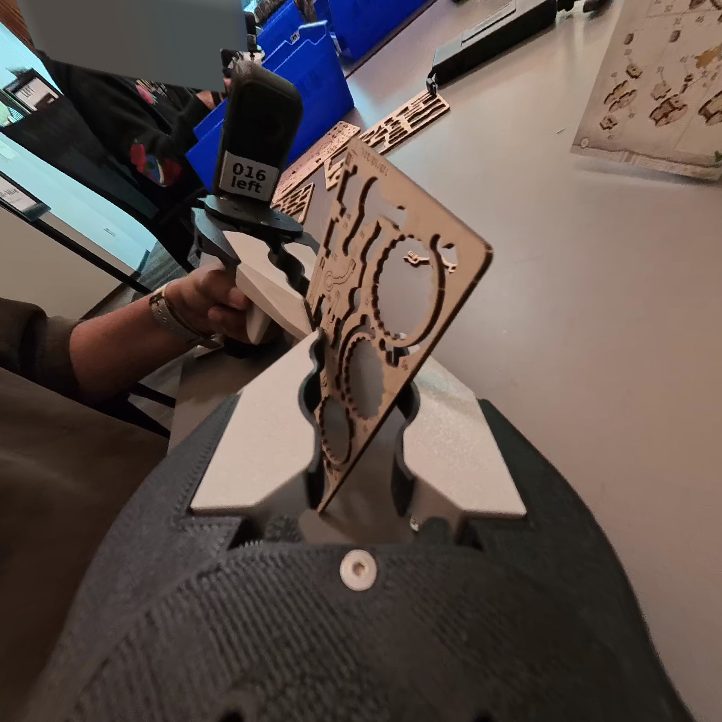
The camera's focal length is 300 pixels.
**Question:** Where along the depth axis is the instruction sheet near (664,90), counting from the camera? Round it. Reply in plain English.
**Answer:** About 16 cm from the camera.

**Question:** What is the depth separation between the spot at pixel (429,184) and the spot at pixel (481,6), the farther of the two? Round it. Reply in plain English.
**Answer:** Depth difference is 16 cm.

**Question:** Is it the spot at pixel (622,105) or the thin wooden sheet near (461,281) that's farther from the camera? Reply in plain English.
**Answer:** I'd go with the spot at pixel (622,105).

